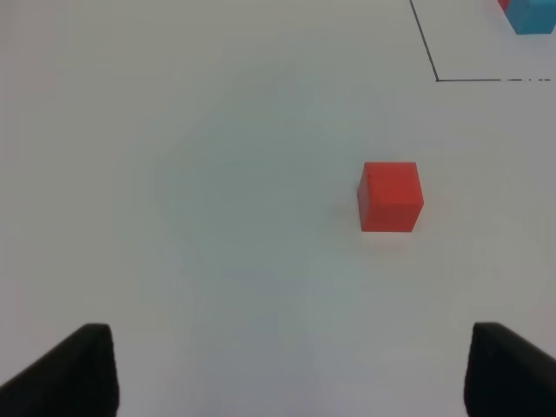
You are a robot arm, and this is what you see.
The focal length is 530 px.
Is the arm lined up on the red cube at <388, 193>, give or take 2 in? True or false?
False.
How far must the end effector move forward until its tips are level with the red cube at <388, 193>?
Roughly 260 mm.
